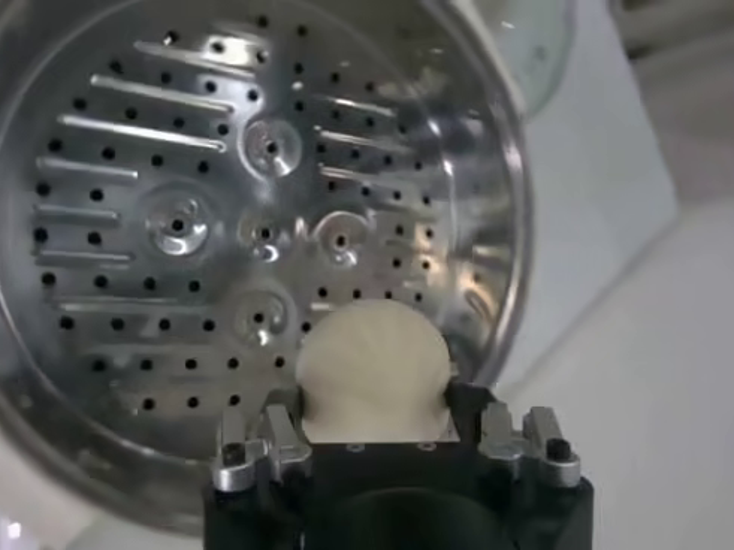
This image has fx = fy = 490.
In camera coordinates, the bare perforated tray near (x=175, y=224) has a depth of 0.277 m.
Comparing how far the point at (x=673, y=464) and the point at (x=689, y=239) are from the camera, the farther is the point at (x=689, y=239).
The range from the camera to the point at (x=561, y=196) is 0.600 m.
Relative to the camera, the point at (x=562, y=109) sits at a depth of 0.595 m.
